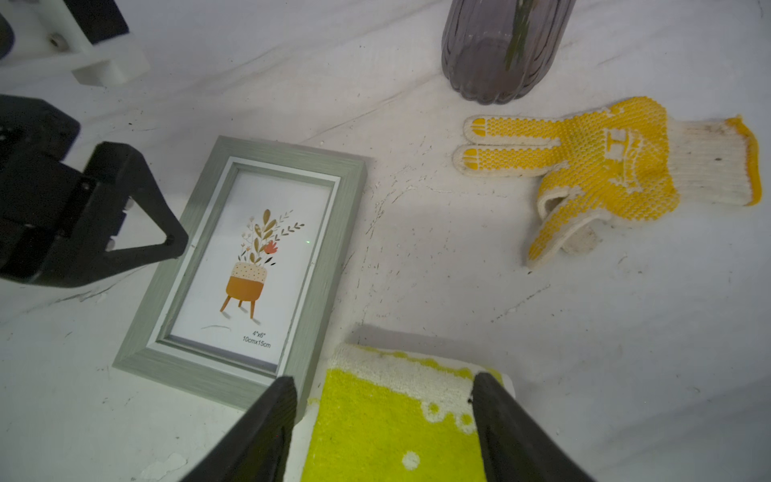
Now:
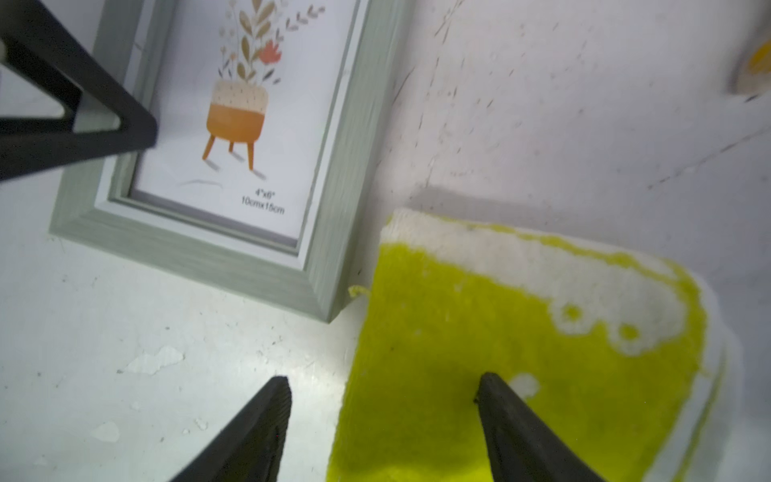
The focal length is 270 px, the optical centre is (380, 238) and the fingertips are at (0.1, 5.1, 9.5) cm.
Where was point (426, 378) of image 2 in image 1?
[352, 461]
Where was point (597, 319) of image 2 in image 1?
[447, 412]
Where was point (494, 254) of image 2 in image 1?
[392, 372]
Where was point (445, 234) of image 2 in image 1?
[364, 361]
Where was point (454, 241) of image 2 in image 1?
[369, 365]
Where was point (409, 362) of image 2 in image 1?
[342, 450]
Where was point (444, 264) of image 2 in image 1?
[362, 380]
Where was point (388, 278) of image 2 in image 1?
[330, 392]
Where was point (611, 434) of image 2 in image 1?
out of view
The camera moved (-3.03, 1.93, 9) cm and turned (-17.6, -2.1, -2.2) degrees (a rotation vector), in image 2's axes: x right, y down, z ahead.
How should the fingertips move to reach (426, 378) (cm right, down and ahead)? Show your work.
Same point in image 1: (352, 461)
Lens distortion: small
With the camera's turn undone = (352, 461) rotated by (17.6, 2.1, 2.2) degrees = (360, 346)
Parallax in x = 360 − 426 = -66 px
Pixels from centre = 360 − 380 = -20 px
Depth = (focal length × move right − pixels from centre × move ahead) ÷ parallax = (270 × (-3.03) − (-20) × 9) ÷ (-66) = (-818.1 − (-180)) ÷ (-66) = -638.1 ÷ (-66) = 9.7 cm
Right of the camera ≈ 1.6 cm
Down from the camera ≈ 4.7 cm
From the fingertips = (right, down, depth) − fingertips = (1.6, 4.7, 9.7) − (0.1, 5.1, 9.5) = (1.5, -0.4, 0.2) cm
If I closed now, would that point be between the fingertips? yes
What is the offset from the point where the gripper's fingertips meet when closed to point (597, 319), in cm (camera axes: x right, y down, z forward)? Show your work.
Same point in image 1: (447, 412)
Lens distortion: small
With the camera's turn undone = (447, 412) rotated by (17.6, 2.1, 2.2) degrees = (444, 314)
Parallax in x = 444 − 597 = -153 px
Pixels from centre = 444 − 380 = 64 px
Depth = (focal length × move right − pixels from centre × move ahead) ÷ parallax = (270 × (-3.03) − 64 × 9) ÷ (-153) = (-818.1 − 576) ÷ (-153) = -1394.1 ÷ (-153) = 9.1 cm
Right of the camera = (x − centre x) × depth ÷ focal length = (597 − 380) × 9.1 ÷ 270 = 7.3 cm
Down from the camera = (y − centre y) × depth ÷ focal length = (319 − 238) × 9.1 ÷ 270 = 2.7 cm
From the fingertips = (right, down, depth) − fingertips = (7.3, 2.7, 9.1) − (0.1, 5.1, 9.5) = (7.2, -2.4, -0.4) cm
If I closed now, would that point be between the fingertips? no
